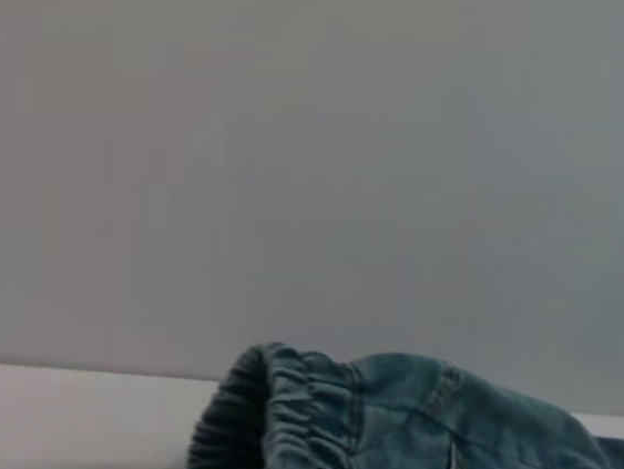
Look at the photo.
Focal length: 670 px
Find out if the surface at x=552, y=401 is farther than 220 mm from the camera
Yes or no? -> yes
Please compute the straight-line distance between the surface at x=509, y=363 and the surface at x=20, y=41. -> 325 mm
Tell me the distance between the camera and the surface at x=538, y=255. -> 381 mm
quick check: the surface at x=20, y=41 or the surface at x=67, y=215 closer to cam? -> the surface at x=20, y=41
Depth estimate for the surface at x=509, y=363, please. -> 425 mm
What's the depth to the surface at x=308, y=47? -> 290 mm
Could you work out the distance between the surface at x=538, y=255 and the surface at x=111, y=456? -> 247 mm
